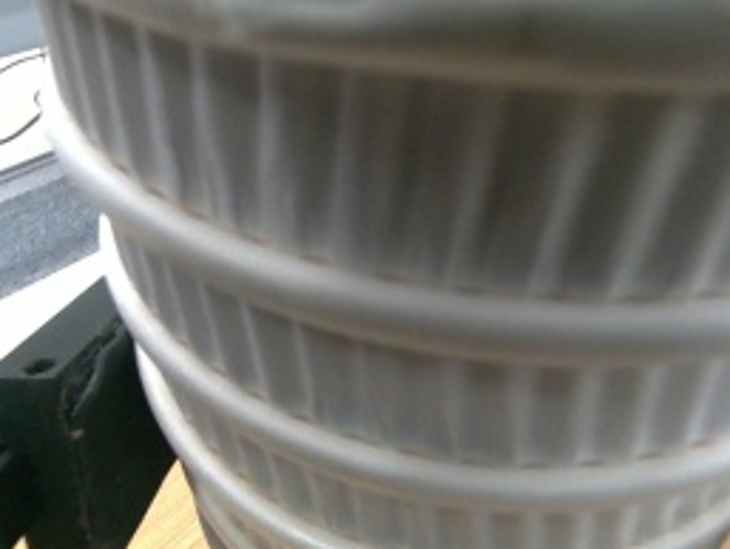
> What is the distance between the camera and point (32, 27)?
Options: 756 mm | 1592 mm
1592 mm
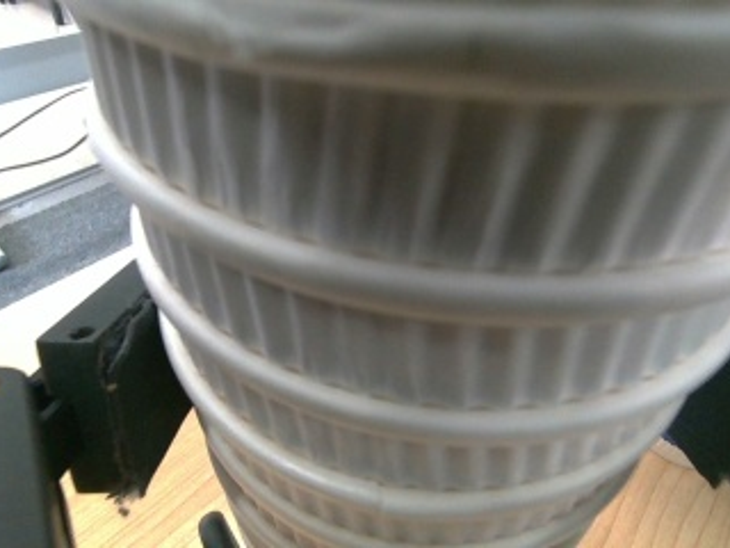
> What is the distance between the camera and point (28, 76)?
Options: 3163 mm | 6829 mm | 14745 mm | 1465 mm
1465 mm
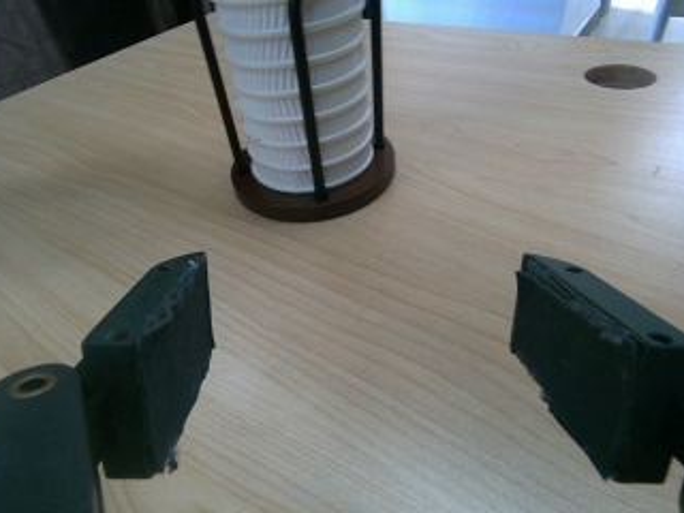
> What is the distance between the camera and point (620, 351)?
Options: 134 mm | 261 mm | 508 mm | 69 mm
69 mm
